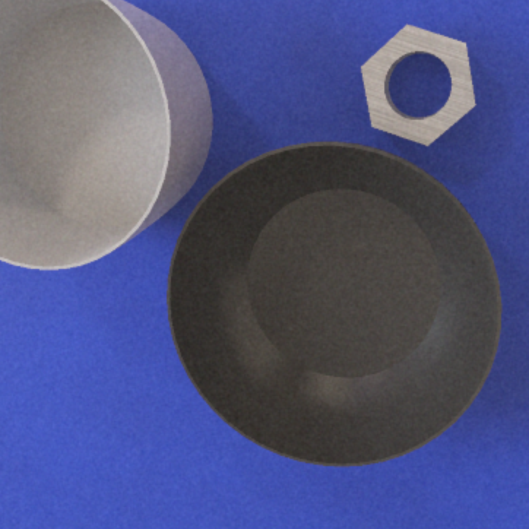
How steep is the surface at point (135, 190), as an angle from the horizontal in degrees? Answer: 0°
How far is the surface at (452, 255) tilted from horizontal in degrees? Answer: 45°
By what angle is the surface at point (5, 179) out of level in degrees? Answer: 84°
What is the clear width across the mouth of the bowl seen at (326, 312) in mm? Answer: 122 millimeters
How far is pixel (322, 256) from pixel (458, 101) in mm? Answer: 83 millimeters
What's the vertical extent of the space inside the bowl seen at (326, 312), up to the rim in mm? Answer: 39 millimeters
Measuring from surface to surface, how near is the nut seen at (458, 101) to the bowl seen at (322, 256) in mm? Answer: 11 millimeters
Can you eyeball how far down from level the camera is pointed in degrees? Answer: 71°
